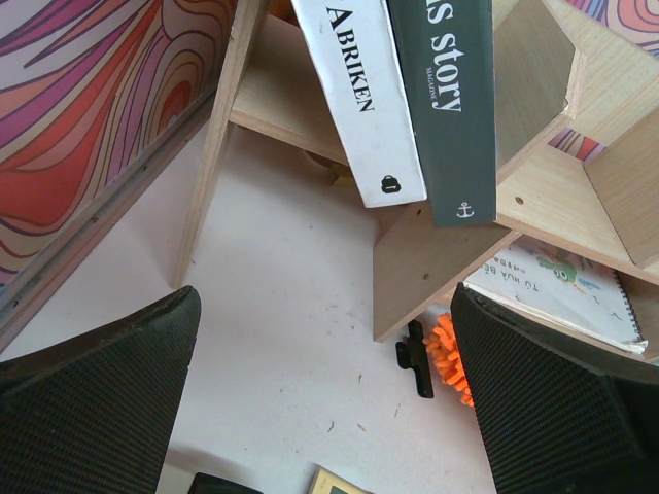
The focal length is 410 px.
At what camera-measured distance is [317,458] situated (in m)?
0.400

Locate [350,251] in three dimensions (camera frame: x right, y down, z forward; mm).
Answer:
(30, 7, 577)

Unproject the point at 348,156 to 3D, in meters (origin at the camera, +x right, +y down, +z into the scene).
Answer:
(0.010, -0.049, 0.223)

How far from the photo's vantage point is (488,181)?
9.21 inches

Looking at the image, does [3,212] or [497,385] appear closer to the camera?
[497,385]

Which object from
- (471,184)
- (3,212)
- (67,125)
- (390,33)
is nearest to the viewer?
(390,33)

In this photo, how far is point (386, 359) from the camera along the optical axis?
498 mm

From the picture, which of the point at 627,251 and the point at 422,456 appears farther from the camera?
the point at 422,456

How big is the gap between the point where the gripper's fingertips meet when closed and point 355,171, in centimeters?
10.3

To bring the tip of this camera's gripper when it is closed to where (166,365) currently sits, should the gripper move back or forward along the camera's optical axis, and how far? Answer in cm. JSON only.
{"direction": "back", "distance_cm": 3.1}

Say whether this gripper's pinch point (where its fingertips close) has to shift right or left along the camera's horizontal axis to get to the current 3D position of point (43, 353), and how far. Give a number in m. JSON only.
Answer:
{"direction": "left", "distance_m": 0.060}

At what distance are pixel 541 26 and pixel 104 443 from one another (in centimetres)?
35.5

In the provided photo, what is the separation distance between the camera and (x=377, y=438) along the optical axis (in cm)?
43.6

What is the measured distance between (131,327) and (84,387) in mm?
22

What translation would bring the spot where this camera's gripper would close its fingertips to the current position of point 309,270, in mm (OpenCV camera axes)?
(-25, 13, 380)

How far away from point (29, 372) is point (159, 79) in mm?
544

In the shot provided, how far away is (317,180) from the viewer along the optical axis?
0.634 m

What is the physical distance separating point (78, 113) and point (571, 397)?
46.6cm

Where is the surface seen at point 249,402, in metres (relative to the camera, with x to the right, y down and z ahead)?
(-0.080, 0.157, 0.404)

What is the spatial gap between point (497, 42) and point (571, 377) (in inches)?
13.28

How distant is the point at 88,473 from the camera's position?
8.2 centimetres

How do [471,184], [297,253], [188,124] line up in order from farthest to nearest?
[188,124], [297,253], [471,184]

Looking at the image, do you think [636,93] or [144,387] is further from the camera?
[636,93]

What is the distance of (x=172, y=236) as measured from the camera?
0.474 meters

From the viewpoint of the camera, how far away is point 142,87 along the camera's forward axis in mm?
497

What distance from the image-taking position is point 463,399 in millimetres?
494

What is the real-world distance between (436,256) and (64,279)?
0.381 m
